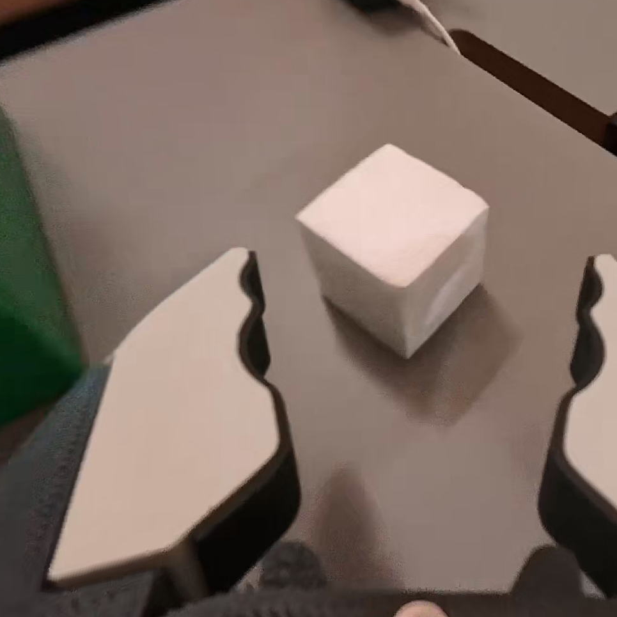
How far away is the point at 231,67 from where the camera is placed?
31.5cm

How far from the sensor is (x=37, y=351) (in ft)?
0.632

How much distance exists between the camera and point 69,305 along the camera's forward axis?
0.243 meters

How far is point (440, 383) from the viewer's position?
18.9 centimetres

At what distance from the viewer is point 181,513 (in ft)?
0.237

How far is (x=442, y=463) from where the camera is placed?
174 mm

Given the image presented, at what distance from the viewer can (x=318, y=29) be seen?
324mm

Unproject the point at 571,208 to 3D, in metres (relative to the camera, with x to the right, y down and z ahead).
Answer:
(0.124, -0.047, 0.216)

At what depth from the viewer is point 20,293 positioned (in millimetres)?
189

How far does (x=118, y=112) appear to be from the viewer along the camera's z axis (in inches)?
12.16
